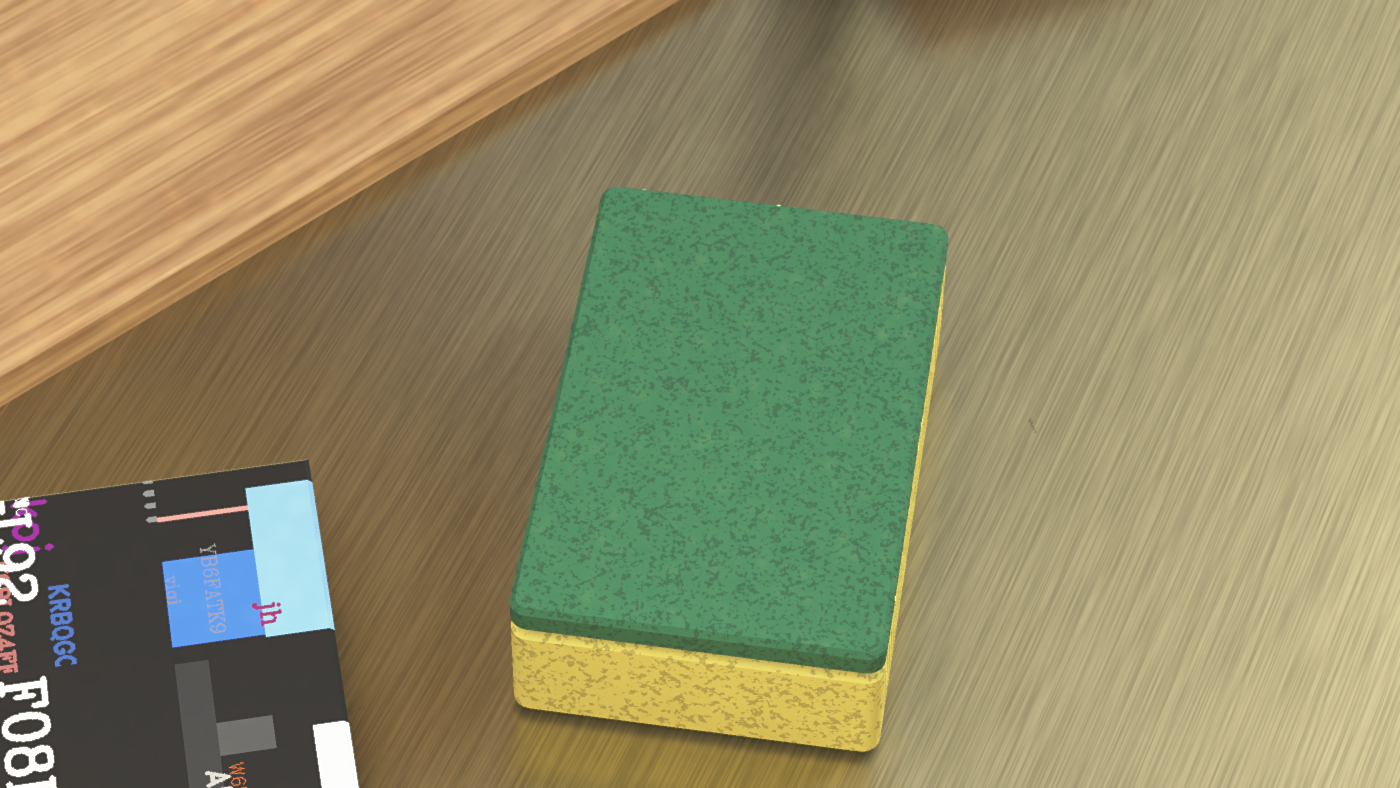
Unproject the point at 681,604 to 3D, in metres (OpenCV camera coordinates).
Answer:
(-0.003, 0.036, 0.670)

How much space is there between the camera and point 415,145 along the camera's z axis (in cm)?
77.4

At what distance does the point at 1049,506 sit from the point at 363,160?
152 millimetres

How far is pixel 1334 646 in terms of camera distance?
0.704 metres

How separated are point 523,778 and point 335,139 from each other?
0.150 meters

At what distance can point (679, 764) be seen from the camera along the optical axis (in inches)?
27.02

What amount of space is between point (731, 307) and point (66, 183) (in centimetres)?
14.0

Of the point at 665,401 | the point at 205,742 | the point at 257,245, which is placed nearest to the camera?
the point at 205,742

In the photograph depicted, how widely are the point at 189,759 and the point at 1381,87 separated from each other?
29.0cm

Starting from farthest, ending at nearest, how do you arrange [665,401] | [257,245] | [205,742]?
[257,245]
[665,401]
[205,742]

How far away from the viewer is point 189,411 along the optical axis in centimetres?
73.6

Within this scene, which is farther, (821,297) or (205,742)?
(821,297)

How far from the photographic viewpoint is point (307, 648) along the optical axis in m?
0.668

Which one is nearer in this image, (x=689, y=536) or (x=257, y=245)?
(x=689, y=536)

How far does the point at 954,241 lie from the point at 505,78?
9.6 cm

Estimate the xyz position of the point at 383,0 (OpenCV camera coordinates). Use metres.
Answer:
(-0.064, -0.080, 0.794)

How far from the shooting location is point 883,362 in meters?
0.705

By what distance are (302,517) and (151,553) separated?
0.088ft

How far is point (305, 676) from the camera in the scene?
664 millimetres

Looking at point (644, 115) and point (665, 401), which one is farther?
point (644, 115)

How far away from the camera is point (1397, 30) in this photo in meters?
0.802

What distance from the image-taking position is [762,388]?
70.1cm

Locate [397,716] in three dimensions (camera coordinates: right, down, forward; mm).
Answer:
(-53, 57, 692)
